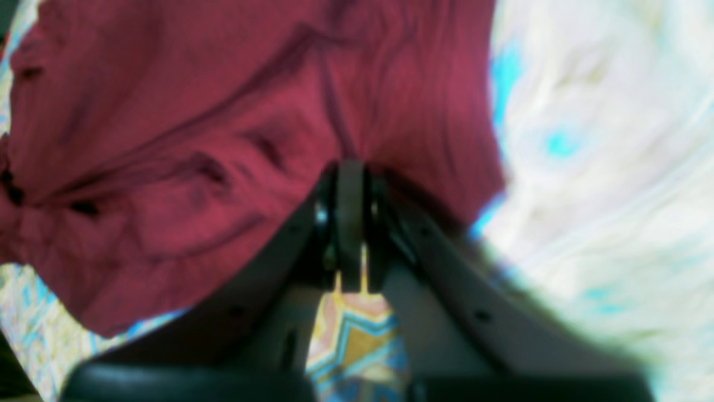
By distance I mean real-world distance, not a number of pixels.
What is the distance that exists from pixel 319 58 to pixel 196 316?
127 mm

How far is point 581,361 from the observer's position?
4.9cm

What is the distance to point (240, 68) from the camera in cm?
16.2

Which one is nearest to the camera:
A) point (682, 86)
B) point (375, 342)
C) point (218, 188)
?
point (682, 86)

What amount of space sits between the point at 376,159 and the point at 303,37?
2.86 inches

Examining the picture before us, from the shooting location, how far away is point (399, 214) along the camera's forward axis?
3.57 inches

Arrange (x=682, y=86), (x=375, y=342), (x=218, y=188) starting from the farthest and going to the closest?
(x=218, y=188) > (x=375, y=342) > (x=682, y=86)

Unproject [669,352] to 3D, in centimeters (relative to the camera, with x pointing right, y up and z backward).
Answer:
(9.8, -4.7, -9.3)

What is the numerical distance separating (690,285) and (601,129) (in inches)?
2.14

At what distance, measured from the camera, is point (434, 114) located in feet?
0.423

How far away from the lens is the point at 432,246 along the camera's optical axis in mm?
78

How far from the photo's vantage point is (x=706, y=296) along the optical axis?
0.090 m

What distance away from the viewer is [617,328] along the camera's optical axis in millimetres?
99

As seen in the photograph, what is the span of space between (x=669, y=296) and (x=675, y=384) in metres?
0.027

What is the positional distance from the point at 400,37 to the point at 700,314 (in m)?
0.146

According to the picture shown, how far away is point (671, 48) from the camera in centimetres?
9.3

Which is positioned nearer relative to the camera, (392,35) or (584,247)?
(584,247)

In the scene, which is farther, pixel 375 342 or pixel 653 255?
pixel 375 342

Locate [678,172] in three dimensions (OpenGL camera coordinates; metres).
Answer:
(0.099, 0.009, -0.093)

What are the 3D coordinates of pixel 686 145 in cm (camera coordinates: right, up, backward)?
(10.1, 1.7, -9.2)

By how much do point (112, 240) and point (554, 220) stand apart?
0.826 feet

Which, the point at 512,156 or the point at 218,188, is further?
the point at 218,188

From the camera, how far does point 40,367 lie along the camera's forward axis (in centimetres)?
28.4
